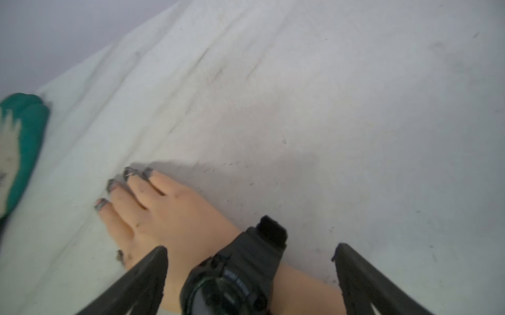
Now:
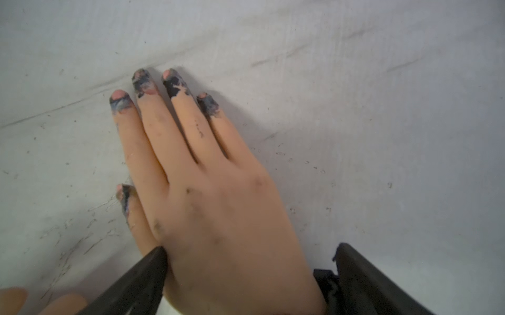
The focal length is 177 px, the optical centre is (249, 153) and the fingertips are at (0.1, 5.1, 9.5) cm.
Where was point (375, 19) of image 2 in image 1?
[224, 58]
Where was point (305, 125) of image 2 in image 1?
[213, 143]
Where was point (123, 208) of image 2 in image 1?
[122, 263]
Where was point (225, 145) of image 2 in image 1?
[159, 188]
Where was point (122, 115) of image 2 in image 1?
[102, 210]
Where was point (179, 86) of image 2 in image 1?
[129, 173]
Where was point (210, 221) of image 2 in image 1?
[156, 235]
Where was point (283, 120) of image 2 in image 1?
[199, 149]
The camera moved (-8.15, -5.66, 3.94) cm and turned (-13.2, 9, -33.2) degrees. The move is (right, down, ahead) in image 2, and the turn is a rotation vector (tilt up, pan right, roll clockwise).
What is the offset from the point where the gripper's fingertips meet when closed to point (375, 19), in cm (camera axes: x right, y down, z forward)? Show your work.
Same point in image 1: (224, 58)
Lens distortion: small
Corrected for the turn = (224, 58) rotated by (13.2, -9, 33.2) degrees = (270, -9)
Shift in x = 270 - 375 = -105 px
Pixels from centre = 270 - 249 = 21 px
Depth = (focal length * move right - pixels from centre * move ahead) / shift = (177 * (-8.15) - 21 * 3.94) / (-105) = (-1442.55 - 82.74) / (-105) = -1525.29 / (-105) = 14.5 cm
Right of the camera: about 10.4 cm
Down from the camera: about -10.3 cm
From the fingertips = (right, down, depth) - fingertips = (10.4, -10.3, 14.5) - (0.1, 5.1, 9.5) = (10.3, -15.4, 5.0) cm
Between the fingers? no
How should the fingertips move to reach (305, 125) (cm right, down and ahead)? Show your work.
Same point in image 1: (213, 143)
Lens distortion: small
Corrected for the turn = (213, 143) rotated by (13.2, -9, 33.2) degrees = (207, 73)
Shift in x = 207 - 305 = -98 px
Pixels from centre = 207 - 249 = -42 px
Depth = (focal length * move right - pixels from centre * move ahead) / shift = (177 * (-8.15) - (-42) * 3.94) / (-98) = (-1442.55 - (-165.48)) / (-98) = -1277.07 / (-98) = 13.0 cm
Right of the camera = (x - centre x) * depth / focal length = (305 - 249) * 13.0 / 177 = 4.1 cm
Down from the camera = (y - centre y) * depth / focal length = (125 - 153) * 13.0 / 177 = -2.1 cm
From the fingertips = (right, down, depth) - fingertips = (4.1, -2.1, 13.0) - (0.1, 5.1, 9.5) = (4.0, -7.2, 3.5) cm
Between the fingers? no
